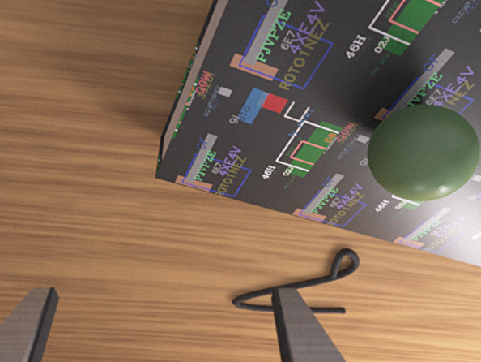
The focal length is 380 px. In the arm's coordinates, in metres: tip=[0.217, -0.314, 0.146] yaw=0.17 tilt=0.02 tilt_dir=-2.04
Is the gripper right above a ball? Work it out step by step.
Ball: pixel (423, 152)
Spot straight below the gripper: (177, 130)
Gap right in the picture ≈ 0.093 m
Gap up in the picture ≈ 0.015 m, after correcting for the viewing angle (in raw pixels, the point is below the landing spot)
Picture right, in the arm's axes = (cos(yaw), sin(yaw)) = (cos(0.17), sin(0.17)) = (0.986, 0.169)
Picture up, in the arm's axes = (-sin(yaw), cos(yaw)) = (-0.169, 0.986)
Move = gap right × picture right + gap up × picture up = 0.093 × (0.986, 0.169) + 0.015 × (-0.169, 0.986) = (0.089, 0.031) m
Goal = tip + move = (0.217, -0.314) + (0.089, 0.031) = (0.306, -0.283) m
Distance to move = √(0.089² + 0.031²) = 0.094 m
Lined up (within 0.02 m)? 0.094 ≥ 0.02, so no
